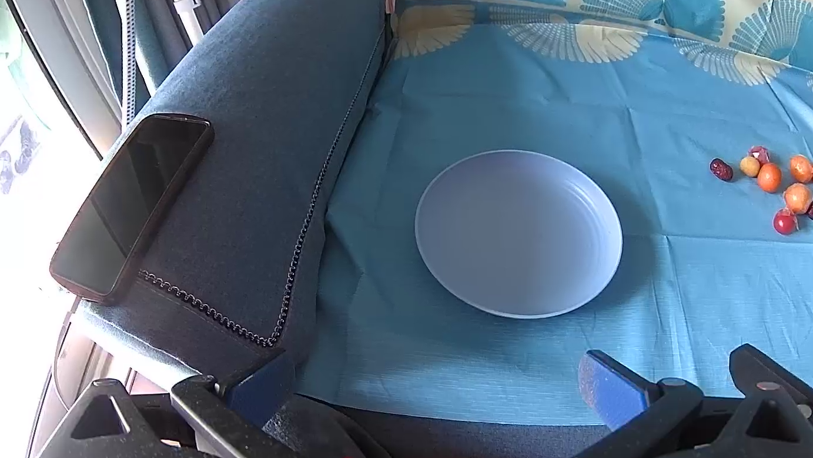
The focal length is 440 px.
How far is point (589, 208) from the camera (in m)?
0.424
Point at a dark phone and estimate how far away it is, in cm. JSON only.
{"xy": [132, 203], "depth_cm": 25.1}
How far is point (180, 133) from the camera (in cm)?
28.9
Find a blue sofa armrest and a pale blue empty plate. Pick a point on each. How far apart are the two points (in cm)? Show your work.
Blue sofa armrest: at (258, 136), depth ≈ 34.1 cm
Pale blue empty plate: at (518, 233), depth ≈ 42.2 cm
Gap in the image plane ≈ 24.4 cm
Depth gap = 42.2 - 34.1 = 8.1 cm
Total distance = √(gap in the image plane² + depth gap²) = √(24.4² + 8.1²) = 25.7 cm
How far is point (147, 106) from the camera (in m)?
0.326
